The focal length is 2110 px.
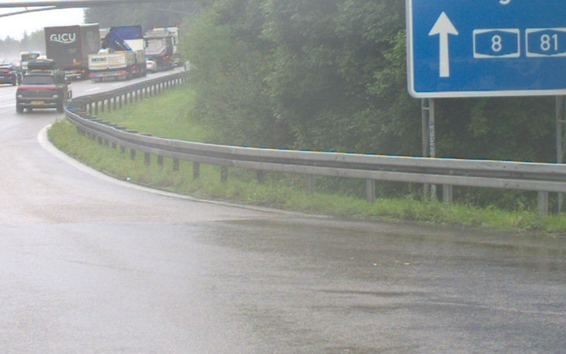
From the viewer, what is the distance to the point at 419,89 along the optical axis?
32.8 m

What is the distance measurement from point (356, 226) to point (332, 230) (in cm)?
306

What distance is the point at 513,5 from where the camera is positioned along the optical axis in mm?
28131

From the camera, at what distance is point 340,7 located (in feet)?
114

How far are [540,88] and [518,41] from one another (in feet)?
2.30

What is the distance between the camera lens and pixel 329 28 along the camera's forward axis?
113ft

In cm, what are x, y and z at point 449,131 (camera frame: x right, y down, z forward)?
(267, -73, 3389)

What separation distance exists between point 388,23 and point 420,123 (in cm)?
165

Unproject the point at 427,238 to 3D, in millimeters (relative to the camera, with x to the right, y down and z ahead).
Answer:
(1744, 732, 25613)

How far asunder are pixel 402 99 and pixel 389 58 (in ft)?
3.17

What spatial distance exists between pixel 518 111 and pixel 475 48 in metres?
5.43

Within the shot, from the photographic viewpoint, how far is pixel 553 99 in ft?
110

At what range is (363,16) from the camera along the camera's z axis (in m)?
33.9

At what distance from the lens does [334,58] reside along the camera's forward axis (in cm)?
3469

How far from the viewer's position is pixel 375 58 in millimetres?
34192

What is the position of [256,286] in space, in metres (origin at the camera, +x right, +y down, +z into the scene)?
(-0.21, 0.88, 17.10)

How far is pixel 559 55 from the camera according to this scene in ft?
92.5
